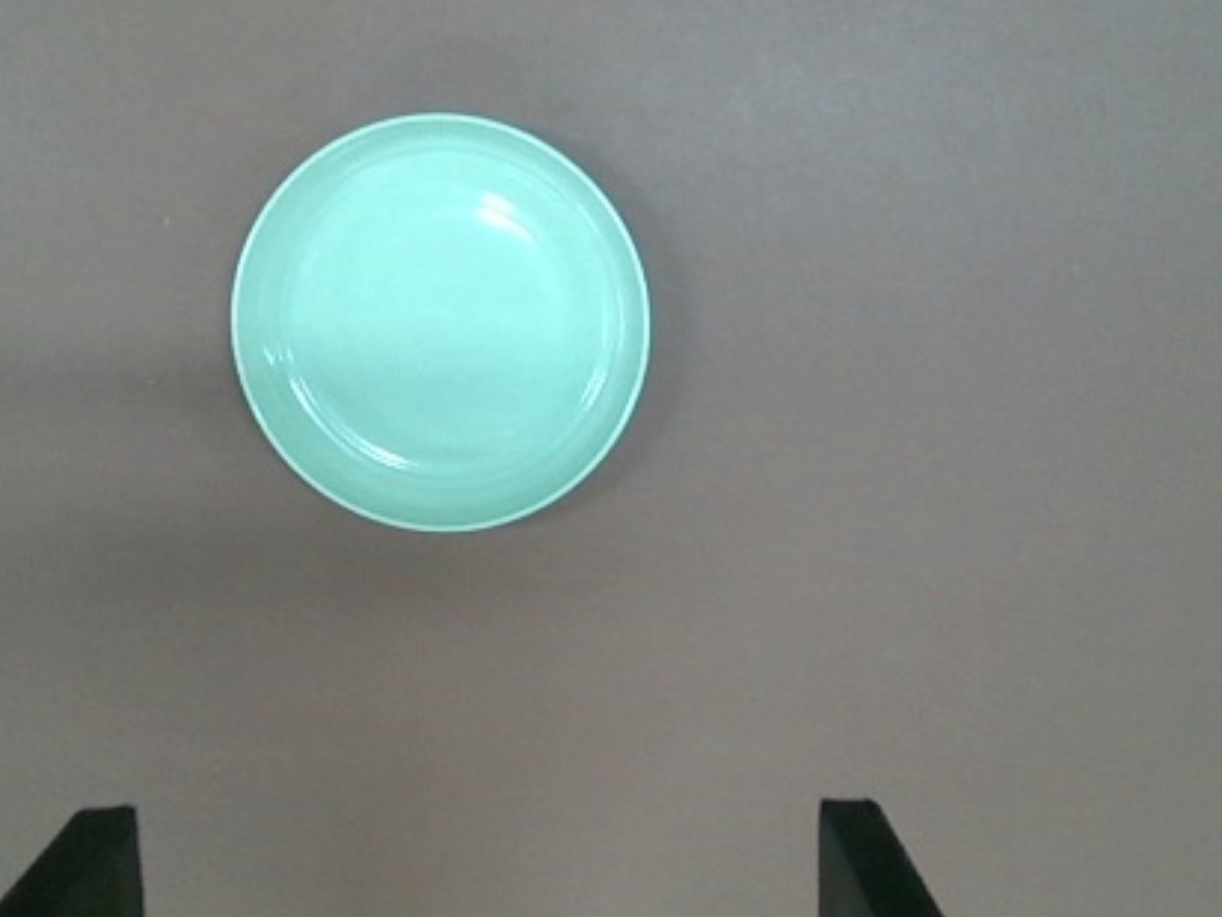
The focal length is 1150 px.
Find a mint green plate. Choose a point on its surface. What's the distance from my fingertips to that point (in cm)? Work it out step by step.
Where the fingertips would meet: pixel (480, 823), depth ≈ 16.4 cm
Mint green plate: pixel (440, 289), depth ≈ 55.8 cm
Ahead = object depth - fingertip depth = 55.8 - 16.4 = 39.4 cm
Right of the fingertips ≈ -4.5 cm
Down from the fingertips ≈ -11.6 cm
Distance = sqrt(ahead^2 + right^2 + down^2) = sqrt(39.4^2 + (-4.5)^2 + (-11.6)^2) = 41.3 cm
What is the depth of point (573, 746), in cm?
60.1
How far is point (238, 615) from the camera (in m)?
0.594
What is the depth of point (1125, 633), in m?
0.580
